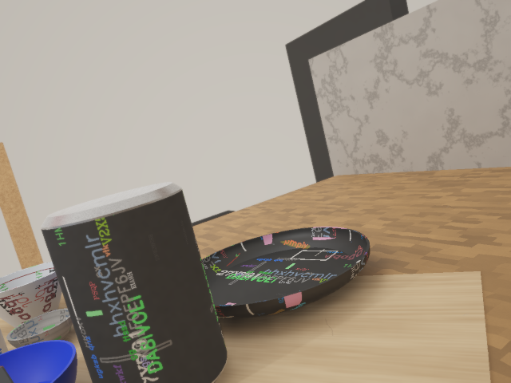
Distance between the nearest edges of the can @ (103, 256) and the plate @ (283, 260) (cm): 1.1 cm
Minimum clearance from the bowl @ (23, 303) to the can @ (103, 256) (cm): 16.0 cm
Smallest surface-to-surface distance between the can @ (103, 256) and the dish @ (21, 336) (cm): 9.7 cm
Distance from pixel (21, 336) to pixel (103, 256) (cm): 21.6 cm
